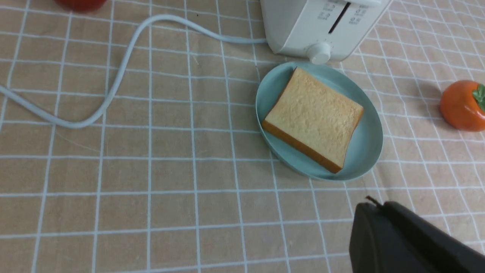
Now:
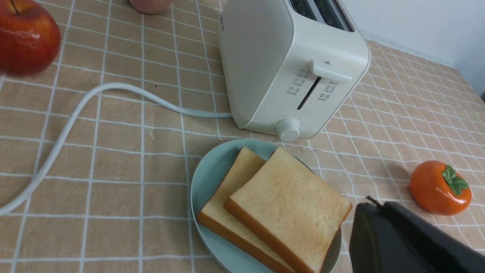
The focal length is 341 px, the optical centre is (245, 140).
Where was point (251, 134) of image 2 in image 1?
[285, 58]
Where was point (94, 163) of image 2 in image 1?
[151, 86]
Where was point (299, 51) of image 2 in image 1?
out of view
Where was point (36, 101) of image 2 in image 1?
[99, 33]
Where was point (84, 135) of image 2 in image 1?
[141, 62]
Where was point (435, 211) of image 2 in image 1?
[463, 127]
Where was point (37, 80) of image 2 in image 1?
[97, 15]
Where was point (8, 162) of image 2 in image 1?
[86, 84]
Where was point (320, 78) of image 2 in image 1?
[350, 3]
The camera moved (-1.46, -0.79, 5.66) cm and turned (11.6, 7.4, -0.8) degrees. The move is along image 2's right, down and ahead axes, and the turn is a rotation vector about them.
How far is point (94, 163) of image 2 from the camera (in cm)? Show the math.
In image 1: (151, 86)
Lens distortion: small
Without the rotation = (151, 86) rotated by (-11.6, -7.4, 0.8) degrees = (103, 153)
Parallax in y = 153 - 163 = -10 px
Pixels from centre = 153 - 140 = 13 px
Depth = (focal length * move down - pixels from centre * move ahead) / parallax = (341 * (-0.79) - 13 * 5.66) / (-10) = (-269.39 - 73.58) / (-10) = -342.97 / (-10) = 34.3 cm
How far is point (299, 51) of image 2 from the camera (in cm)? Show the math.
In image 1: out of view, so can't triangulate
Depth: about 35.4 cm
